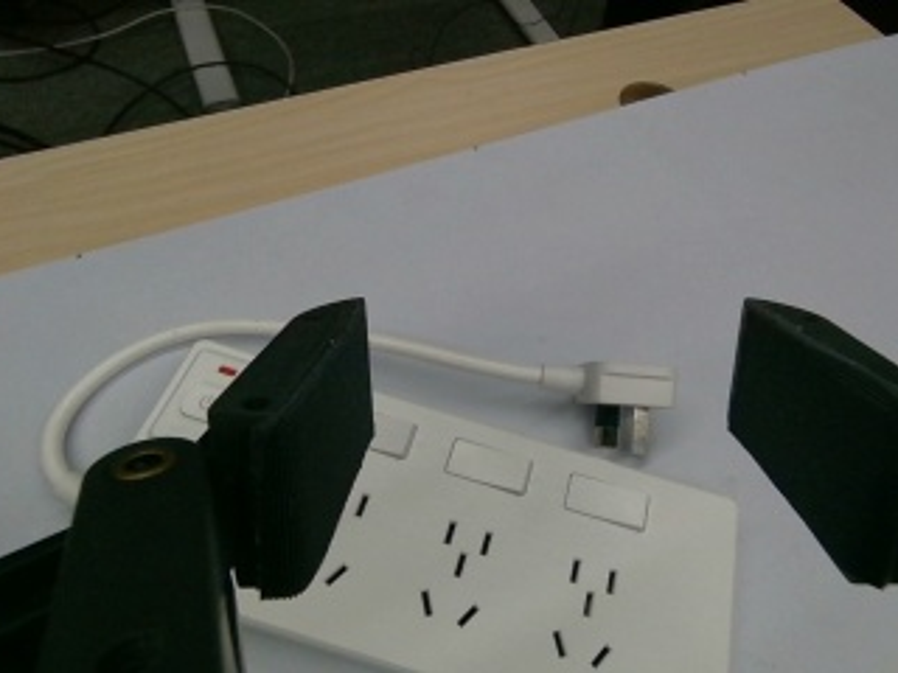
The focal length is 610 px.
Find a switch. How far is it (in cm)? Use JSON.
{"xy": [489, 466], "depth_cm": 21.9}
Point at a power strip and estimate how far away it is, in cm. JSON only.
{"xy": [523, 559], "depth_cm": 20.5}
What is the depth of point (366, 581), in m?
0.196
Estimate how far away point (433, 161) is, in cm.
33.2
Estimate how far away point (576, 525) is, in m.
0.213
